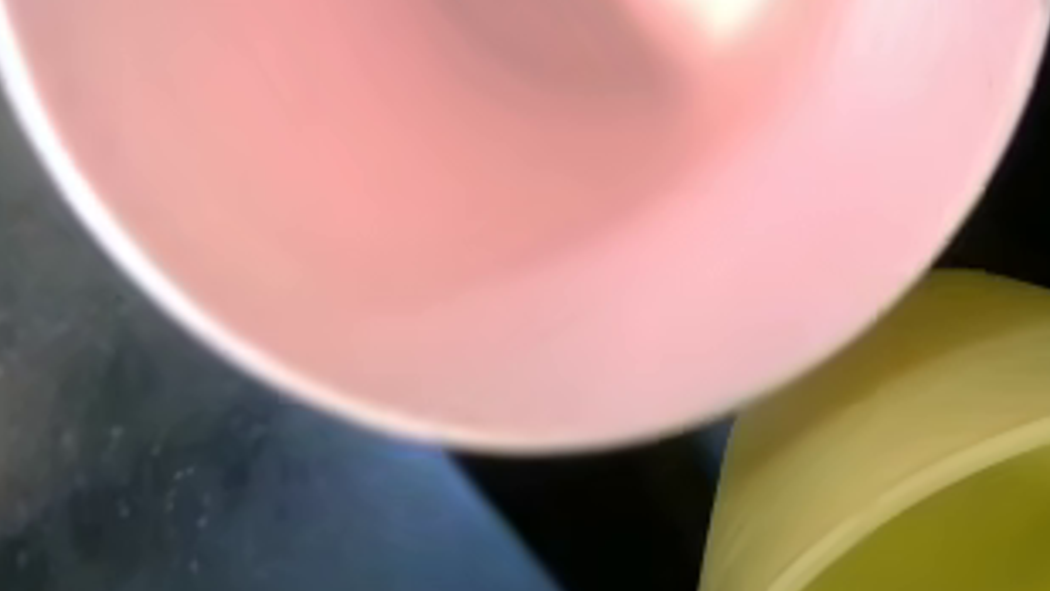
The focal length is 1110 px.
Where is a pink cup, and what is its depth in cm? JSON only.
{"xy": [518, 45], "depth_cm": 14.7}
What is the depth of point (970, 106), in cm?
8.1
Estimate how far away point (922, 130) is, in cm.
8.6
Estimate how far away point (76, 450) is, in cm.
18.7
